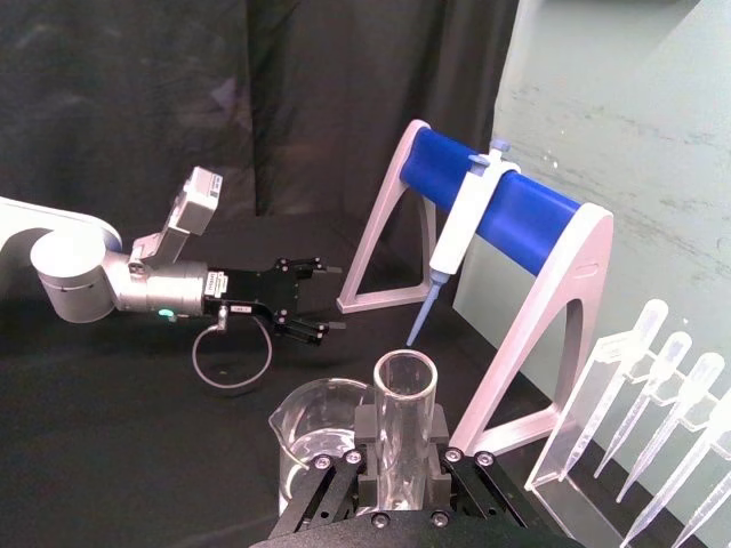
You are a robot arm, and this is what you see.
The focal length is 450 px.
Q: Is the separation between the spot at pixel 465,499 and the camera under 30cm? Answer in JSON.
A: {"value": true}
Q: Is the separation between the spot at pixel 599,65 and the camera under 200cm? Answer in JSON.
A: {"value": true}
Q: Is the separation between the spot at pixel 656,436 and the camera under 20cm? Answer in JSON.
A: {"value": false}
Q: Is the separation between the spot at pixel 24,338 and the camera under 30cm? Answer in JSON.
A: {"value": false}
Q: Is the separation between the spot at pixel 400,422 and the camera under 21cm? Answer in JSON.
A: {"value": true}
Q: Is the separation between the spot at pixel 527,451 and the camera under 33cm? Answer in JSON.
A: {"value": false}
